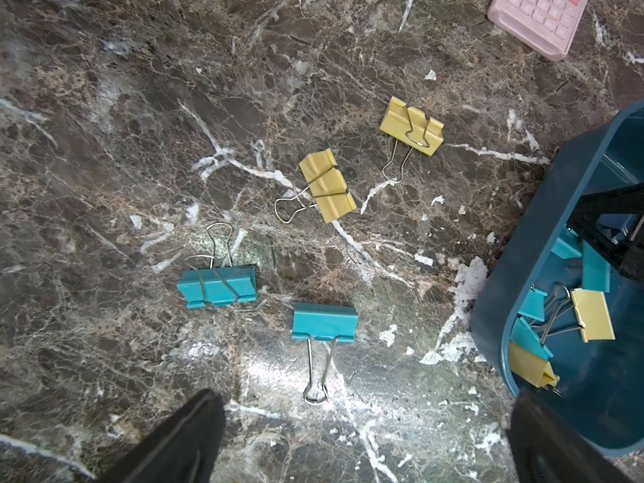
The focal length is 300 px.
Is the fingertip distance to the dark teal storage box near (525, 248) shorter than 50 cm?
Yep.
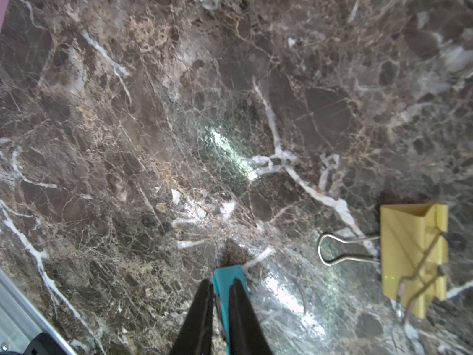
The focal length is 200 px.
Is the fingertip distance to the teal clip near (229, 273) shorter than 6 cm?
Yep.
